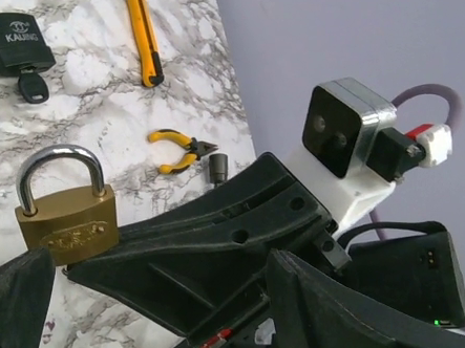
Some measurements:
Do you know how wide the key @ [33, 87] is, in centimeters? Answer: 2.5 centimeters
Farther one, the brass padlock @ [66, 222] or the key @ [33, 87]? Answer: the key
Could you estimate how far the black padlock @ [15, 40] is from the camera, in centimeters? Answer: 35.2 centimeters
